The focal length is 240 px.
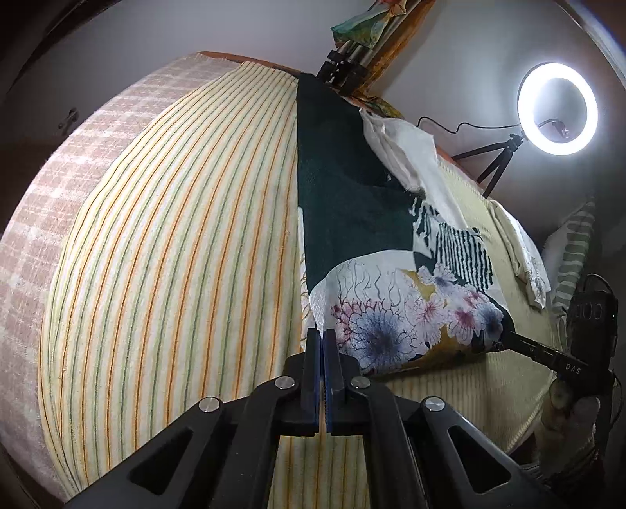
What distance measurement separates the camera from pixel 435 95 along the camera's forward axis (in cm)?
36.2

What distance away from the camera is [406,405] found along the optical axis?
0.223ft

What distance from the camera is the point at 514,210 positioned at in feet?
2.003

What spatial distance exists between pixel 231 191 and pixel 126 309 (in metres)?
0.109

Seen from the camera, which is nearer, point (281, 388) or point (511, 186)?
point (281, 388)

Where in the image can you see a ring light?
[558,110]

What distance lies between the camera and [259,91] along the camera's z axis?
242mm

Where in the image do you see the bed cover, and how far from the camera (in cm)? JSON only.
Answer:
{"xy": [176, 255], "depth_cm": 12.8}

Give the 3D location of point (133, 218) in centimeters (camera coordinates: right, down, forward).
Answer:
(-12.0, -3.5, 12.3)

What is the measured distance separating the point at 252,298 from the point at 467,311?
0.577 feet

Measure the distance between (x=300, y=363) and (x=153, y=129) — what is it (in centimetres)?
23.1

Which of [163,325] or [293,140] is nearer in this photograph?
[163,325]

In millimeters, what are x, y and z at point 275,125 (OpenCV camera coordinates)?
(-42, -156, 219)

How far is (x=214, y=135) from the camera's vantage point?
180 millimetres

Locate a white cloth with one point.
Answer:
(407, 153)

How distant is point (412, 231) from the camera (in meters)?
0.211

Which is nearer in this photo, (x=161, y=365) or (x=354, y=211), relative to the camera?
(x=161, y=365)

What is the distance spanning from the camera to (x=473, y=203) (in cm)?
38.8

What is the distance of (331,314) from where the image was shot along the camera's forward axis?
0.137m

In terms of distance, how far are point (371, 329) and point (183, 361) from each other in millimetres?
110

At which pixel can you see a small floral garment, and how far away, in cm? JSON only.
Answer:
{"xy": [376, 274], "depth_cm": 16.4}
